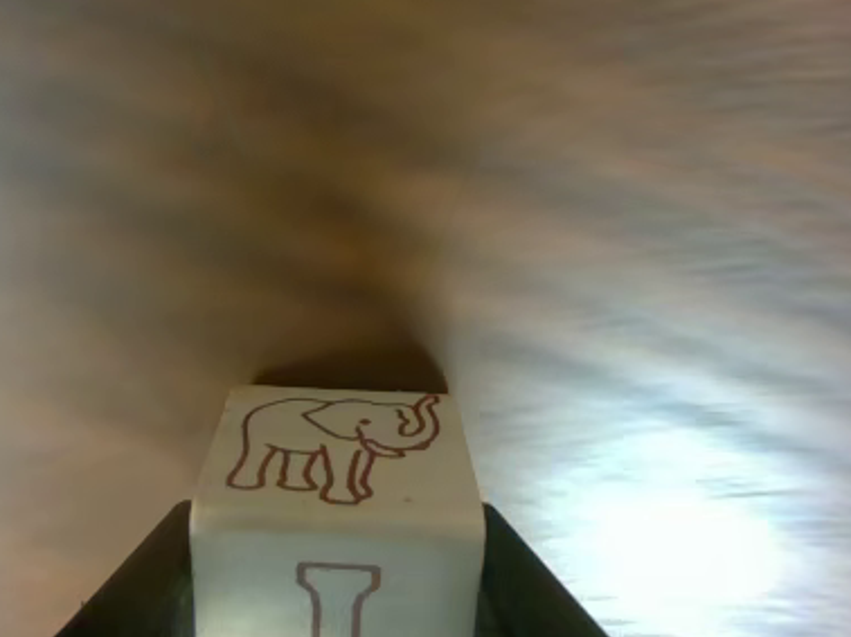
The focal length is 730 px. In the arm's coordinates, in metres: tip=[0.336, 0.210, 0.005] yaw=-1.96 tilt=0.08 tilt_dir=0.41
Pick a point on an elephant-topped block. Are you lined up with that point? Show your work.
Elephant-topped block: at (338, 521)
Spot straight below the gripper: (327, 542)
Error right in the picture ≈ 0.002 m
Error up in the picture ≈ 0.016 m
Picture right, in the arm's axes = (cos(yaw), sin(yaw)) = (cos(-1.96), sin(-1.96)) = (-0.379, -0.925)
Picture up, in the arm's axes = (-sin(yaw), cos(yaw)) = (0.925, -0.379)
Move = error right × picture right + error up × picture up = 0.002 × (-0.379, -0.925) + 0.016 × (0.925, -0.379) = (0.014, -0.008) m
Target = tip + move = (0.336, 0.210) + (0.014, -0.008) = (0.350, 0.202) m
Length of the move = √(0.014² + (-0.008)²) = 0.016 m
Lined up (within 0.02 m)? 0.016 < 0.02, so yes
